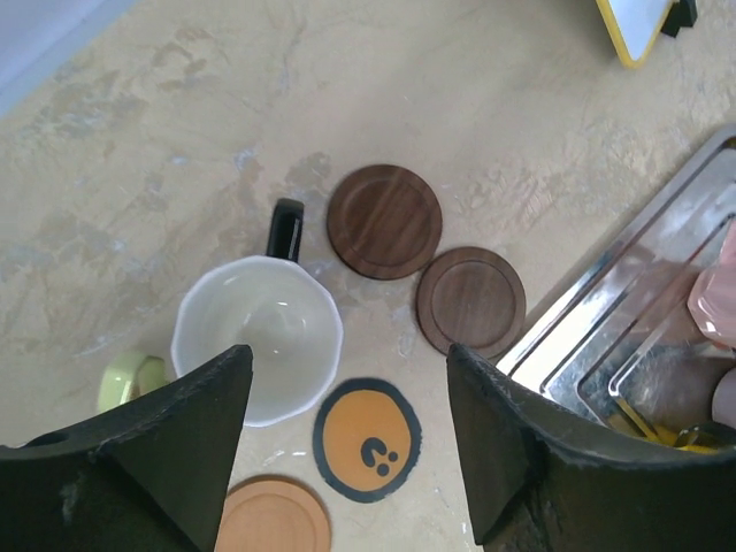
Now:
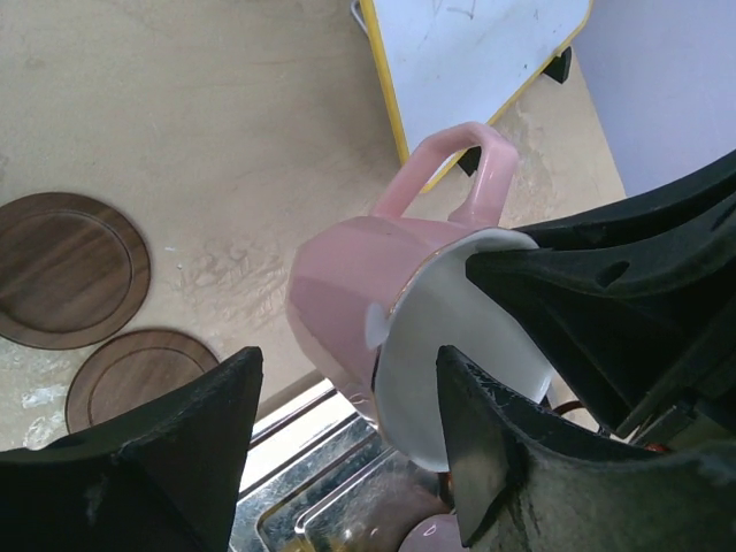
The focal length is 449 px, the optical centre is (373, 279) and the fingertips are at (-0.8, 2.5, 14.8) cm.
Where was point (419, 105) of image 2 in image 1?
out of view
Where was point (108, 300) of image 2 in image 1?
[420, 234]
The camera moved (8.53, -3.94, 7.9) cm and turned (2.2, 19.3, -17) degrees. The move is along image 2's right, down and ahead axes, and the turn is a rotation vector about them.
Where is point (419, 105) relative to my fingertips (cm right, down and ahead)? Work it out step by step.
Match in image 1: out of view, so can't triangulate
Estimated depth ≈ 30.1 cm
Right of the camera = (x − centre x) × depth ÷ focal length = (419 − 373) × 30.1 ÷ 449 = 3.1 cm
Down from the camera = (y − centre y) × depth ÷ focal length = (105 − 279) × 30.1 ÷ 449 = -11.7 cm
Offset = (right, down, depth) − fingertips = (3.1, -11.7, 30.1) − (-0.8, 2.5, 14.8) = (3.9, -14.2, 15.3) cm
If I closed now, would that point be between the fingertips? no
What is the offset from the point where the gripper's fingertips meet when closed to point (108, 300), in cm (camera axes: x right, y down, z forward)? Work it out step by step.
Match in image 1: (420, 234)
Lens distortion: small
Corrected for the turn = (420, 234) rotated by (-2.2, -19.3, 17) degrees = (278, 244)
Shift in x = 278 − 108 = 170 px
Pixels from centre = 278 − 373 = -95 px
Depth = (focal length × move right − pixels from centre × move ahead) ÷ shift = (449 × 8.53 − (-95) × 7.9) ÷ 170 = (3829.97 − (-750.5)) ÷ 170 = 4580.47 ÷ 170 = 26.9 cm
Right of the camera ≈ -16.1 cm
Down from the camera ≈ 1.3 cm
Offset = (right, down, depth) − fingertips = (-16.1, 1.3, 26.9) − (-0.8, 2.5, 14.8) = (-15.3, -1.2, 12.1) cm
If I closed now, would that point be between the fingertips? no
